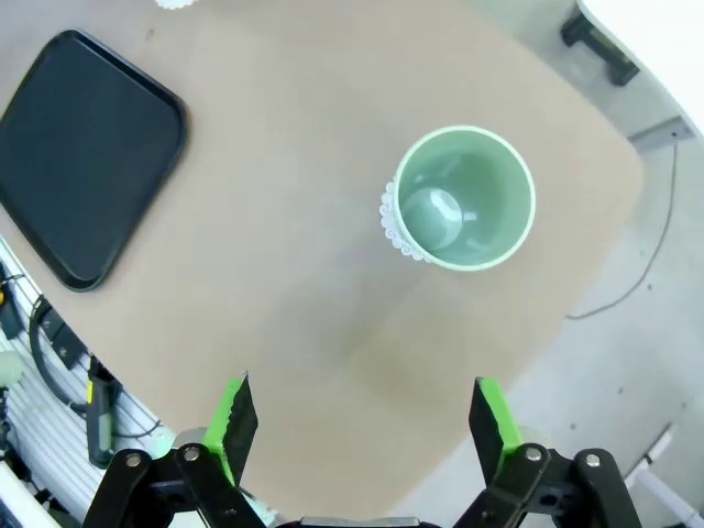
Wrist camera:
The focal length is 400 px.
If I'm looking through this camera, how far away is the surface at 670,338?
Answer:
1.211 meters
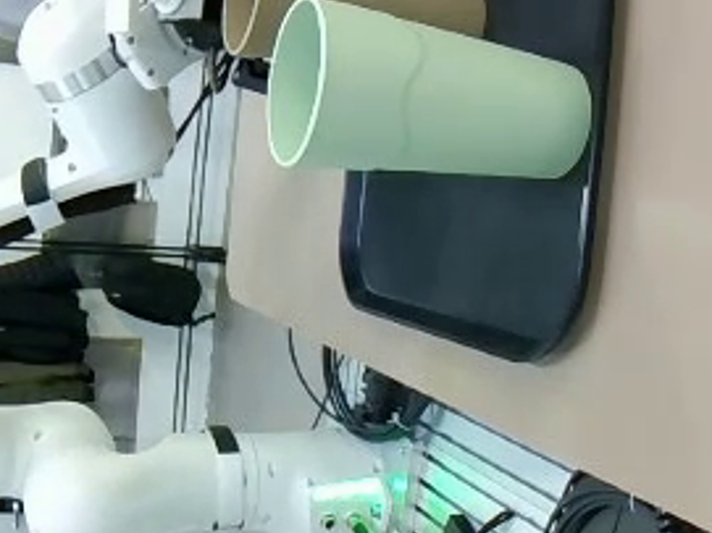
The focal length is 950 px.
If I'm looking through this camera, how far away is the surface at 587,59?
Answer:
0.511 meters
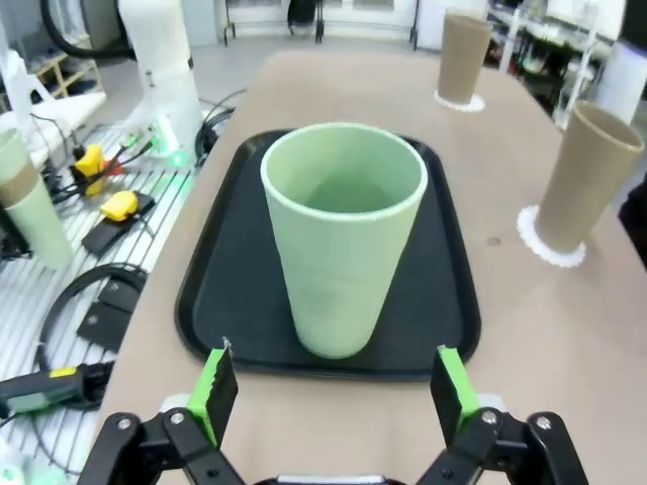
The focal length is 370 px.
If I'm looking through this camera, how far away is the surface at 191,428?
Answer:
0.087 meters
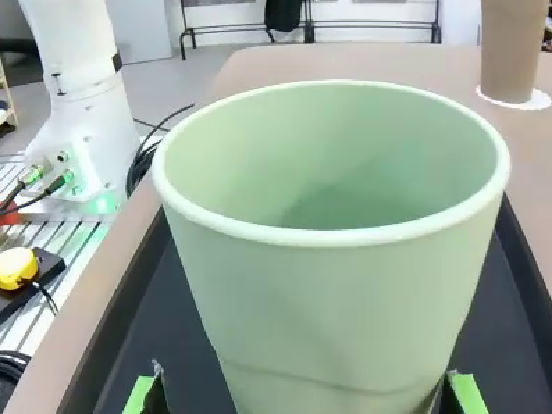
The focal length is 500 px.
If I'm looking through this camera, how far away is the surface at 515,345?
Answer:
0.254 meters
